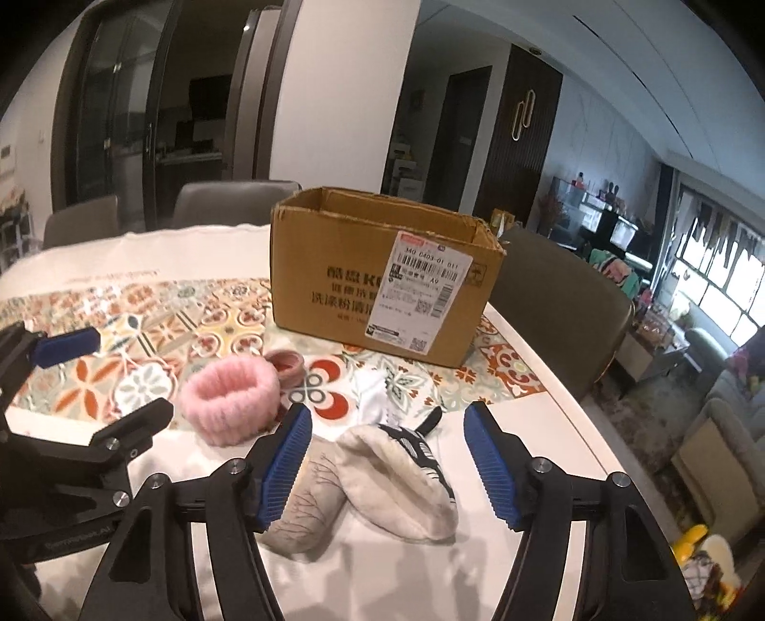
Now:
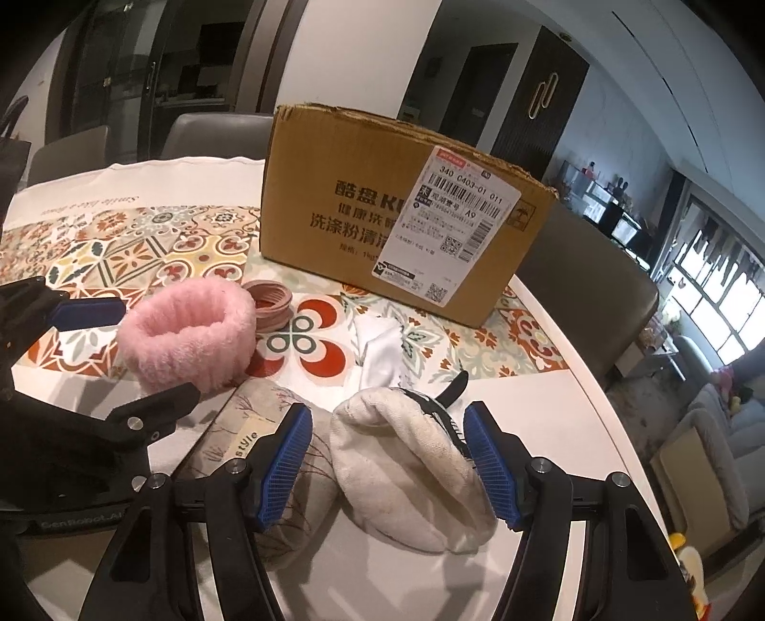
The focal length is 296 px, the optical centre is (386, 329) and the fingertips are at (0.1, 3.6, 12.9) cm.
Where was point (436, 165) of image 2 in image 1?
[401, 247]
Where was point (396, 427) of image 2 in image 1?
[373, 449]
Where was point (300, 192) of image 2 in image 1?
[301, 277]
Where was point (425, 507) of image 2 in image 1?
[406, 505]
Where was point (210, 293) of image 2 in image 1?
[243, 364]
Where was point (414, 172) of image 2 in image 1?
[385, 255]
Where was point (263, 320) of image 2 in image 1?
[284, 381]
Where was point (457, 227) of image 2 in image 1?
[425, 292]
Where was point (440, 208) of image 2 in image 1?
[410, 279]
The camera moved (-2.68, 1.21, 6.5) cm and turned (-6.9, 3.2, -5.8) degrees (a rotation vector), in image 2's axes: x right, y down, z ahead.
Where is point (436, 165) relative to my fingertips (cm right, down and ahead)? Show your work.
In image 1: (401, 247)
Lens distortion: too large to triangulate
Depth by eye ≈ 18.3 cm
Right of the camera ≈ 3.5 cm
Down from the camera ≈ -11.5 cm
From the fingertips = (right, down, depth) - fingertips = (3.5, -11.5, 18.3) - (0.1, 3.6, 12.9) = (3.4, -15.1, 5.4) cm
Between the fingers? no
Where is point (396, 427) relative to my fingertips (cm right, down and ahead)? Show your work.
In image 1: (373, 449)
Lens distortion: small
Corrected for the turn = (373, 449) rotated by (6.9, -3.2, 5.8) degrees = (347, 407)
Disparity in x = 347 - 396 = -49 px
Pixels from centre = 347 - 386 = -39 px
Depth = (focal length · move right - pixels from centre · move ahead) / disparity = (296 · (-2.68) - (-39) · 6.5) / (-49) = (-793.28 - (-253.5)) / (-49) = -539.78 / (-49) = 11.0 cm
Right of the camera ≈ 0.4 cm
Down from the camera ≈ 3.8 cm
From the fingertips = (right, down, depth) - fingertips = (0.4, 3.8, 11.0) - (0.1, 3.6, 12.9) = (0.3, 0.2, -1.9) cm
Between the fingers? yes
